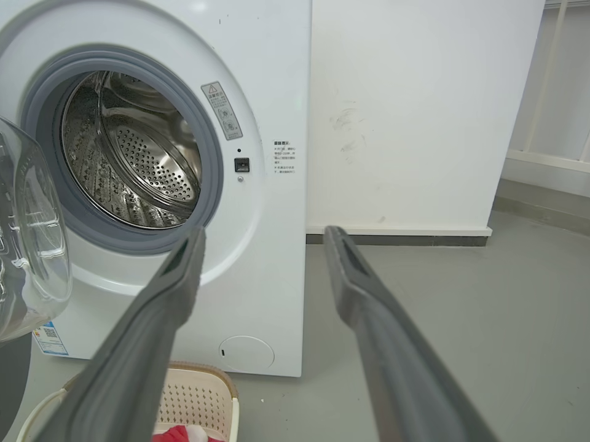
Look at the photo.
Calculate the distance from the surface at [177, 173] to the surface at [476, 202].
39.4in.
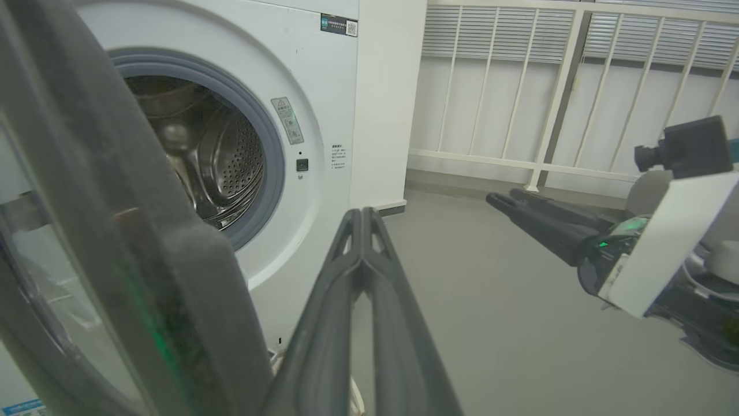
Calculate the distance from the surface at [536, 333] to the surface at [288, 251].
29.4in.
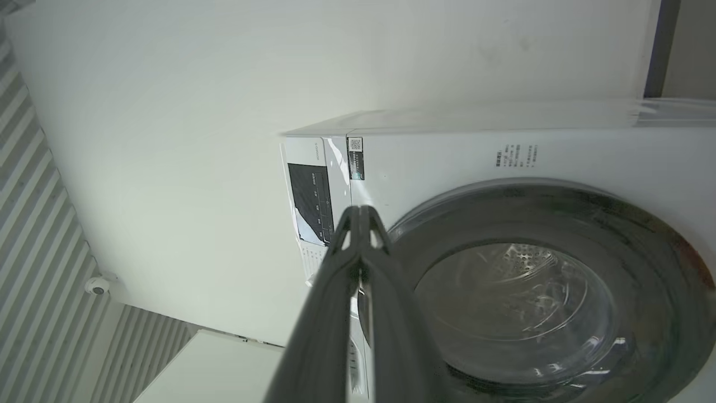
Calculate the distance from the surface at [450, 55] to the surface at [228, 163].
35.2in.
